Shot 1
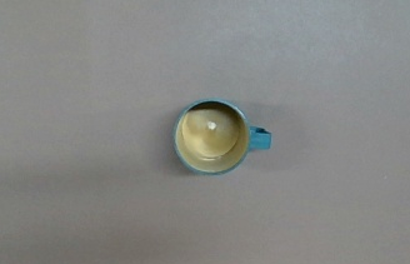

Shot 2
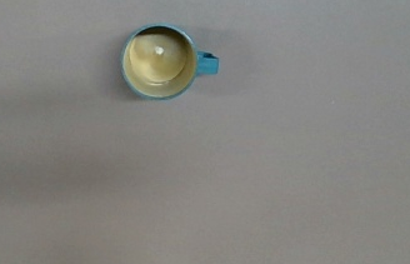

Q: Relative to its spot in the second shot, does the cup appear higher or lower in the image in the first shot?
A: lower
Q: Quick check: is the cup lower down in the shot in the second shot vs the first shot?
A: no
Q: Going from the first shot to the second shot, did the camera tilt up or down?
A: down
